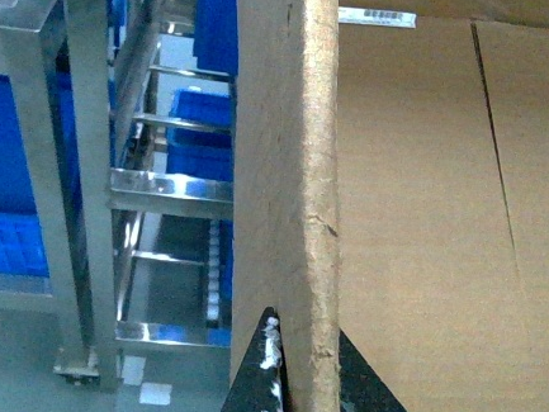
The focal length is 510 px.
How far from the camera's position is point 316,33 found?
0.272ft

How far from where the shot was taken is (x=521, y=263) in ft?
0.936

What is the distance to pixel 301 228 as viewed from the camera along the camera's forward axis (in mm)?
77

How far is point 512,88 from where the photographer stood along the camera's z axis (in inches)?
12.82

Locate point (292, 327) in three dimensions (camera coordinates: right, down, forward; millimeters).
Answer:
(3, 19, 79)

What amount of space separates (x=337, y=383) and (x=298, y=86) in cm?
4.6

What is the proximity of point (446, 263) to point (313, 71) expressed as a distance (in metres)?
0.221

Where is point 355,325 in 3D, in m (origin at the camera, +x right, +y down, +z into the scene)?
(0.040, 0.059, 0.256)

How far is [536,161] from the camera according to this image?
0.311 meters

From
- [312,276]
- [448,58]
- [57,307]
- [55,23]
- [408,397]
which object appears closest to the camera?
[312,276]

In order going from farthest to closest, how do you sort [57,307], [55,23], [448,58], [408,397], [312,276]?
[57,307], [55,23], [448,58], [408,397], [312,276]

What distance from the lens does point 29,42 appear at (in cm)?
49.2

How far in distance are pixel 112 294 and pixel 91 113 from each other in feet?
1.143

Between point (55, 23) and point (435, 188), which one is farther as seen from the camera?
point (55, 23)

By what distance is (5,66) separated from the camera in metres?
0.506

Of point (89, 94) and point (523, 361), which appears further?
point (89, 94)

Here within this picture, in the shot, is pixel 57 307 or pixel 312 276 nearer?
pixel 312 276

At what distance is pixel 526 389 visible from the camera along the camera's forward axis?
0.257m

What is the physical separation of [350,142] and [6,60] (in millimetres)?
391

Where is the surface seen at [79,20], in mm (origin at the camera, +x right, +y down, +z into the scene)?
(-187, -177, 481)

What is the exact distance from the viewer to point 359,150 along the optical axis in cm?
29.5

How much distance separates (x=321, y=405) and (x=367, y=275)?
7.96 inches

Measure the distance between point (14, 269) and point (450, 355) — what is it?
29.87 inches
